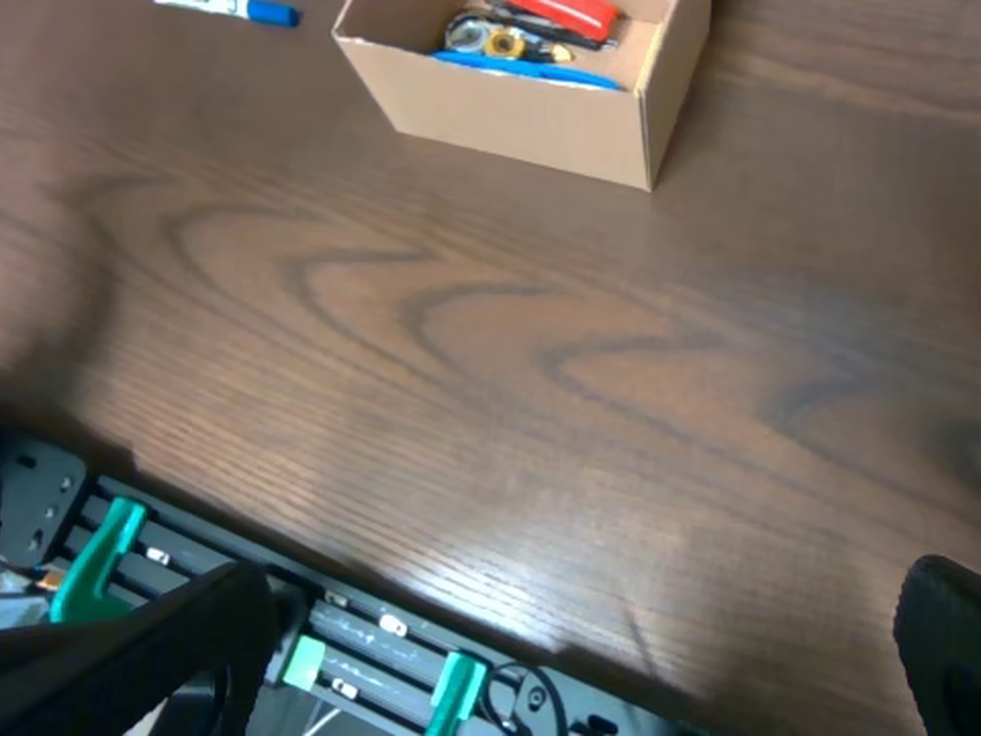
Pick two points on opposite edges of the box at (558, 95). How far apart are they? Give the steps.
True size: about 19.9 cm
Endpoints: (372, 95), (683, 95)
Size in pixels = 683 - 372 = 311 px
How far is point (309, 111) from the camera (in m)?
0.492
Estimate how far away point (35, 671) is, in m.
0.063
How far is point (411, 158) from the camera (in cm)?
46.8
